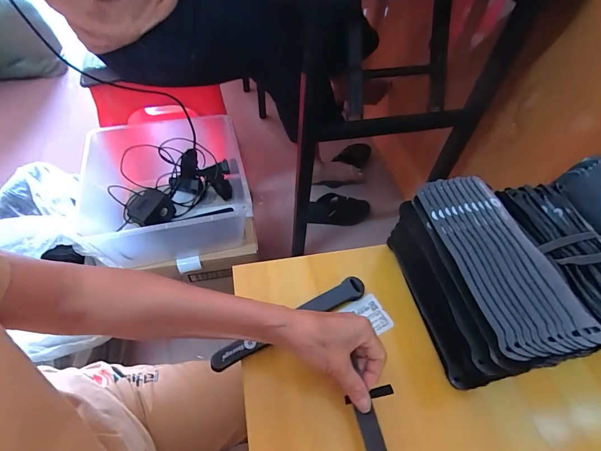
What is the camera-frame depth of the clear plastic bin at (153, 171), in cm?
71.1
